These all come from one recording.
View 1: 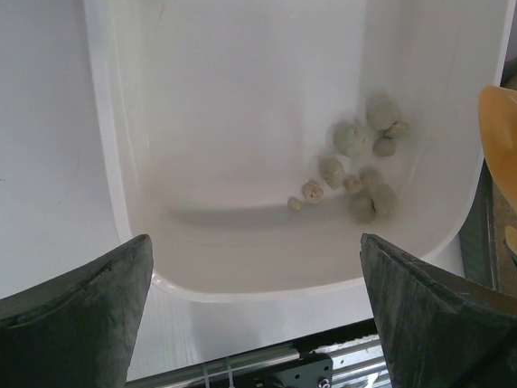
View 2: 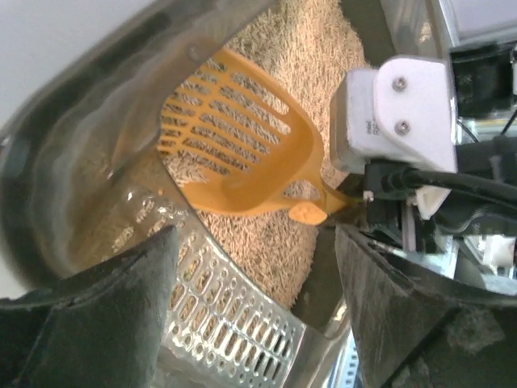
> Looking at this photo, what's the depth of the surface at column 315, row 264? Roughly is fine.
318 millimetres
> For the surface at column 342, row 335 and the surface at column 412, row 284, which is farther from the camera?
The surface at column 342, row 335
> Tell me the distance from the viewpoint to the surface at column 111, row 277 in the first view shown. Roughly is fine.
108 millimetres
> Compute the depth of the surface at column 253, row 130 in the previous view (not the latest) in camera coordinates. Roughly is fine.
338 millimetres
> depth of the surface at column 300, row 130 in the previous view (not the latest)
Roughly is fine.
354 millimetres
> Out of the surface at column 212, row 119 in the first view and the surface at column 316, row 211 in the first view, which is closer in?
The surface at column 212, row 119 in the first view
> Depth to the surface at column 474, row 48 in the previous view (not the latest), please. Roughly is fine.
324 millimetres
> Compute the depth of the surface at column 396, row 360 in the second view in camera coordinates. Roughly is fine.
83 millimetres
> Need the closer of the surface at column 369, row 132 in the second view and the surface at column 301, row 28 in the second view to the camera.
The surface at column 369, row 132 in the second view
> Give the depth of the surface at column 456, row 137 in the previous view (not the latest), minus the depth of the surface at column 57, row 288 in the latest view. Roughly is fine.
264 millimetres
